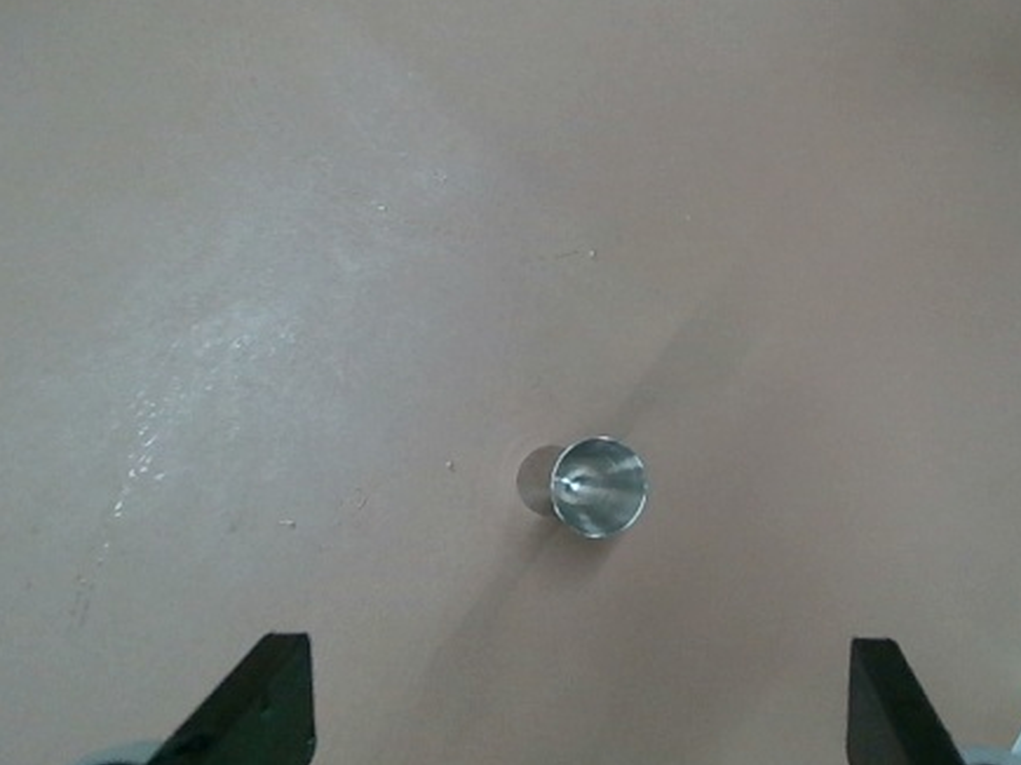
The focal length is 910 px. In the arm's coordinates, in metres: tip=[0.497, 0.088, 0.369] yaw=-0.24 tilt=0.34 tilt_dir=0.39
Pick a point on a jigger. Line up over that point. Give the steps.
Jigger: pixel (590, 486)
Going straight down, the gripper lands at: (445, 492)
Offset right in the picture ≈ 0.064 m
Offset up in the picture ≈ 0.007 m
Picture right, in the arm's axes = (cos(yaw), sin(yaw)) = (cos(-0.24), sin(-0.24)) = (0.971, -0.238)
Picture up, in the arm's axes = (-sin(yaw), cos(yaw)) = (0.238, 0.971)
Move = offset right × picture right + offset up × picture up = 0.064 × (0.971, -0.238) + 0.007 × (0.238, 0.971) = (0.064, -0.008) m
Goal = tip + move = (0.497, 0.088) + (0.064, -0.008) = (0.561, 0.080) m
Distance to move = √(0.064² + (-0.008)²) = 0.064 m
Lined up already (within 0.02 m)? 0.064 ≥ 0.02, so no
